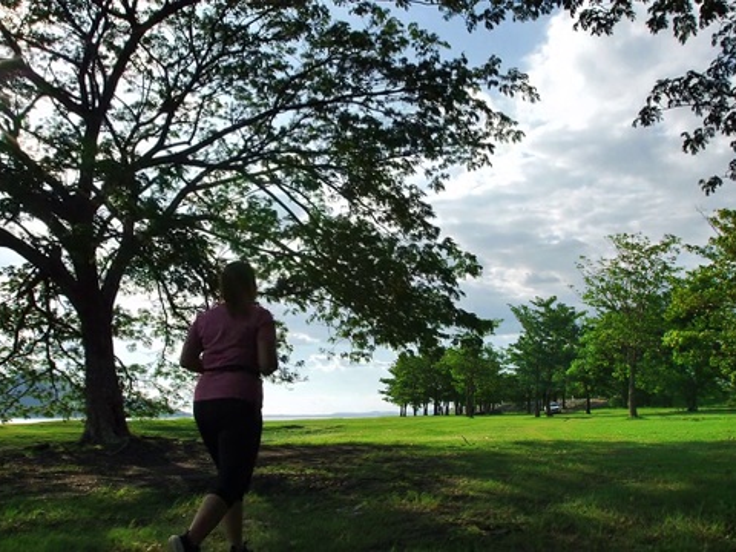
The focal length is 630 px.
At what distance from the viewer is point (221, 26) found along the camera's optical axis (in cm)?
1466

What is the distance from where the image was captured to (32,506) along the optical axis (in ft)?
22.3

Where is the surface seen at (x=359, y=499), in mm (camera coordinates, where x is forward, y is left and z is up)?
(6797, 93, -2423)

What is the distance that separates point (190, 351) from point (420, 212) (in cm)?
958

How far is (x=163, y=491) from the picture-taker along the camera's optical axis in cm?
761

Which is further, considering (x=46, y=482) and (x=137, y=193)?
(x=137, y=193)

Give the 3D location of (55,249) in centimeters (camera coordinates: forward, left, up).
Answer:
(1330, 666, 57)

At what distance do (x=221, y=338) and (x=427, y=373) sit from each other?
71.1 metres

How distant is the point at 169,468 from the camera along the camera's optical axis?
10483 mm

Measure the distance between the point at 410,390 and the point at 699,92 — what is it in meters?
74.2

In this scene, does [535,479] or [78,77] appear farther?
[78,77]

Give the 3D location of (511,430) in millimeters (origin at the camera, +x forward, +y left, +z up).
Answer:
(27533, -6291, -6766)

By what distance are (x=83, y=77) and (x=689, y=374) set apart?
53.1 m

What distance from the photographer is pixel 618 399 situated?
73.2m

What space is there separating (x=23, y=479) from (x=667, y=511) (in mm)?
8716

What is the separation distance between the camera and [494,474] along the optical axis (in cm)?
830

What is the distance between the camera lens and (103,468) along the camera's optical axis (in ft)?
34.2

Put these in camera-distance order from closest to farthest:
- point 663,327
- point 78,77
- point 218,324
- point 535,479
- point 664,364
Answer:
point 218,324
point 535,479
point 78,77
point 663,327
point 664,364

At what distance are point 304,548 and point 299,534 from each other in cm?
44

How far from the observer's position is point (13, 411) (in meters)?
16.4

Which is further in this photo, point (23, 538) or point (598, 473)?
point (598, 473)

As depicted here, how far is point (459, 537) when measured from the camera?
505 centimetres

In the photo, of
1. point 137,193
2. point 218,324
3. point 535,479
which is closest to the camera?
point 218,324
